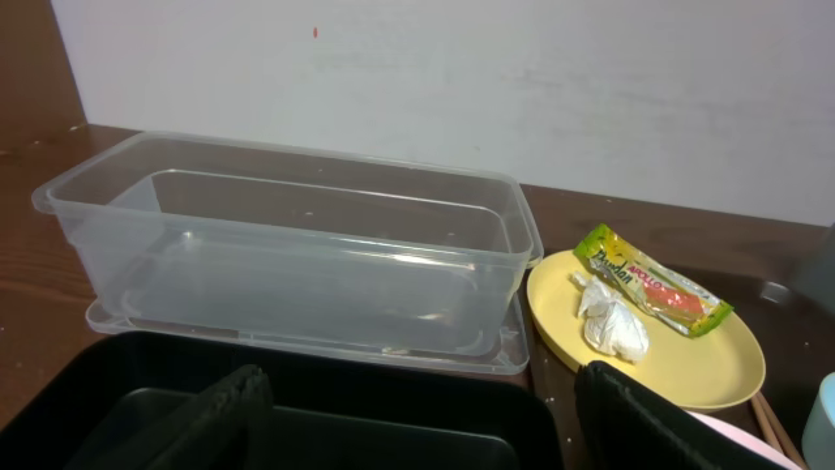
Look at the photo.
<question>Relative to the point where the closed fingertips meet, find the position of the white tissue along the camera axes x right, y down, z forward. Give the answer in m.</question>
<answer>(0.150, 0.040, 0.225)</answer>
